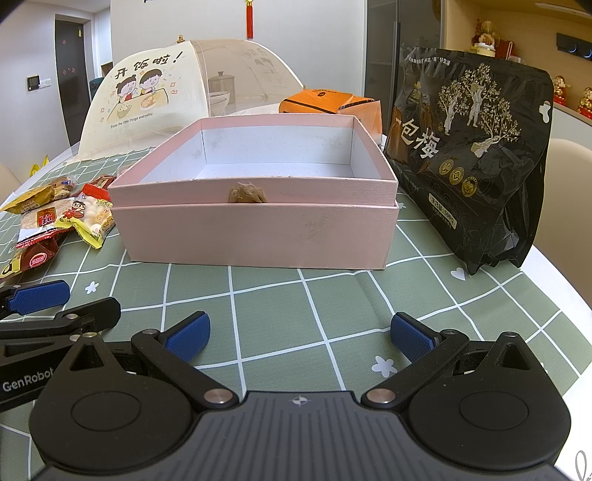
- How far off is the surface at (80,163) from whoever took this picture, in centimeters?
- 44.5 cm
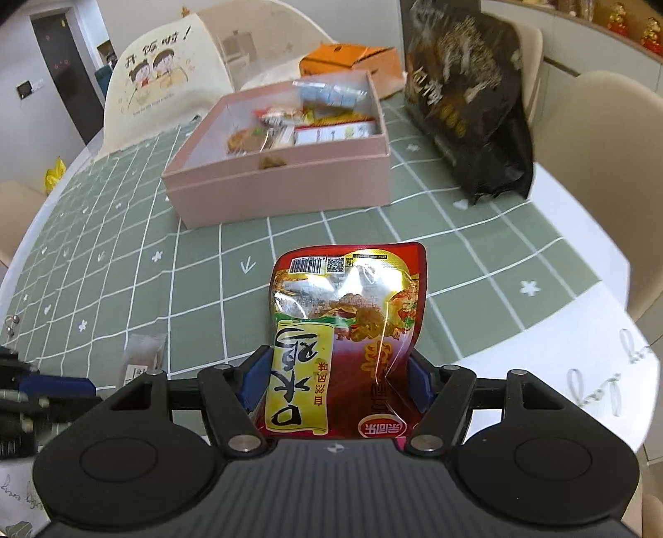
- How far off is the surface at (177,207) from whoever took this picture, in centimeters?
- 26.0 cm
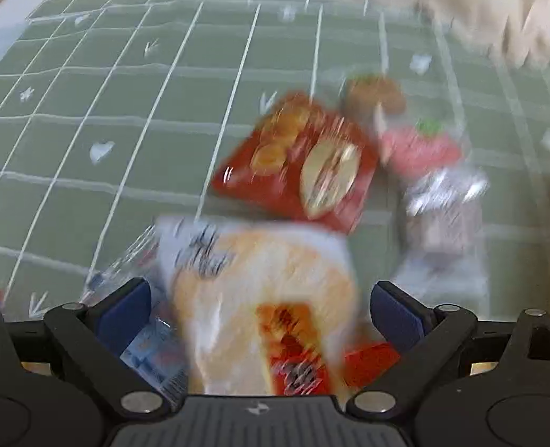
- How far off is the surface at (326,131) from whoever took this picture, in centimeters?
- 20.1 cm
